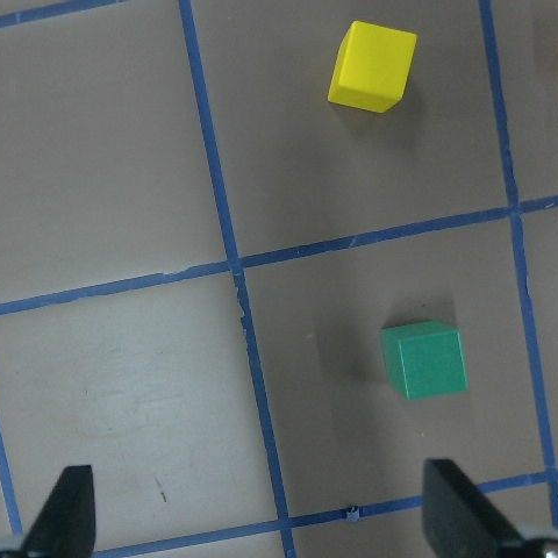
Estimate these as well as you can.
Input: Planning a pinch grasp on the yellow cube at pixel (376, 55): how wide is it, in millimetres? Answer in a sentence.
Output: The physical width of the yellow cube at pixel (376, 55) comes out to 54 millimetres.
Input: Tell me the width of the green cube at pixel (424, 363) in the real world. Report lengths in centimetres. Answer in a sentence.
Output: The width across the green cube at pixel (424, 363) works out to 6.1 centimetres.
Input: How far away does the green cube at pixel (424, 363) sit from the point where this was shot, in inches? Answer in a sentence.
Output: The green cube at pixel (424, 363) lies at roughly 16.6 inches from the camera.
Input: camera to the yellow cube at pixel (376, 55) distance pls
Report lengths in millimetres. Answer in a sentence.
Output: In this image, the depth of the yellow cube at pixel (376, 55) is roughly 399 millimetres.
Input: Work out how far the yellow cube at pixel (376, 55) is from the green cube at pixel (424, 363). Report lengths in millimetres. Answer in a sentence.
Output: The distance of the yellow cube at pixel (376, 55) from the green cube at pixel (424, 363) is about 237 millimetres.
